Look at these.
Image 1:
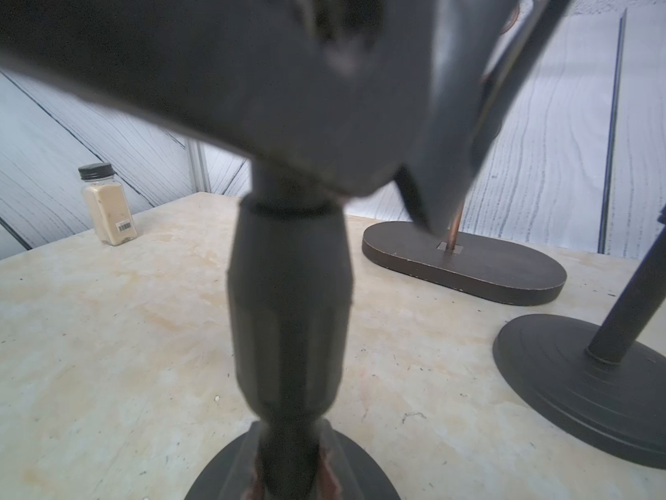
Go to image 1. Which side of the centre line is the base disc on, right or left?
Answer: right
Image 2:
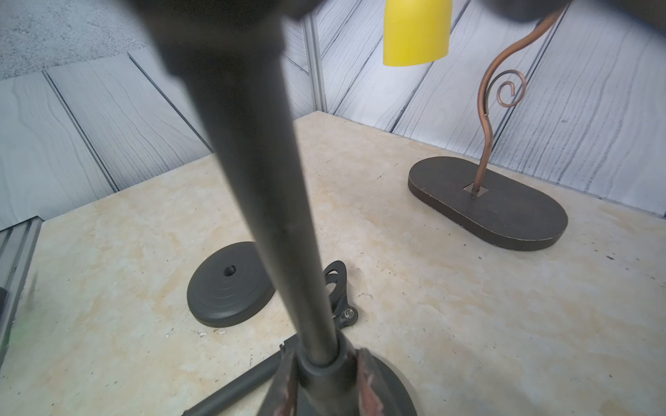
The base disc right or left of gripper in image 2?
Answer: left
